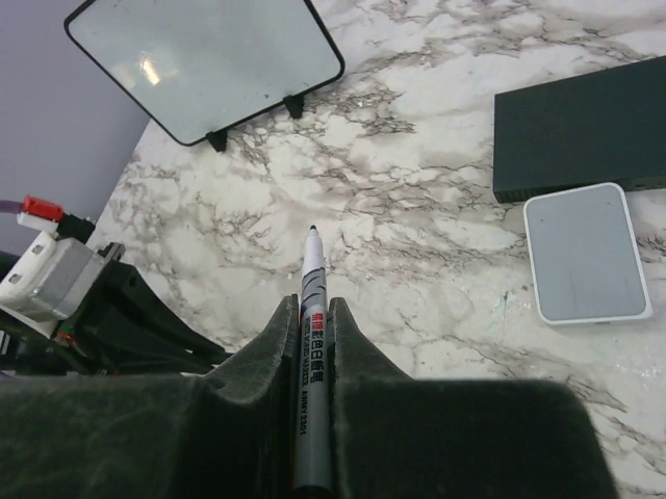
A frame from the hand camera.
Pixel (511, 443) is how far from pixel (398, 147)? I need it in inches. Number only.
17.1

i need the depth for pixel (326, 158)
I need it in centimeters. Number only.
49.3

